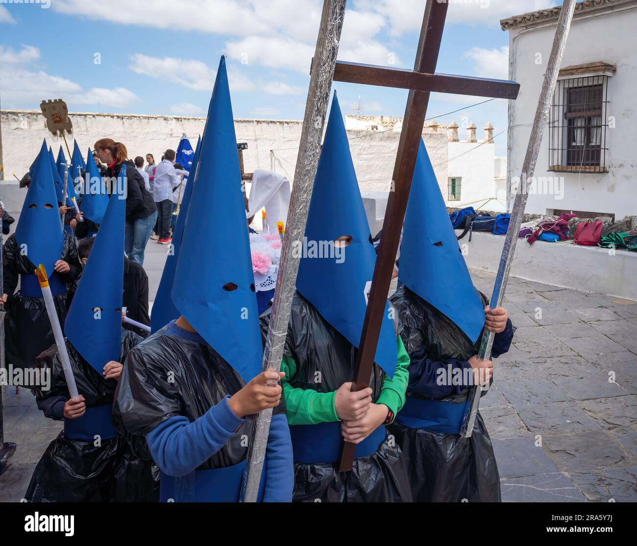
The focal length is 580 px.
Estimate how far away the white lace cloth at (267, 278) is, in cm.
361.7
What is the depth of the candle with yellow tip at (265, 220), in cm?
434.4
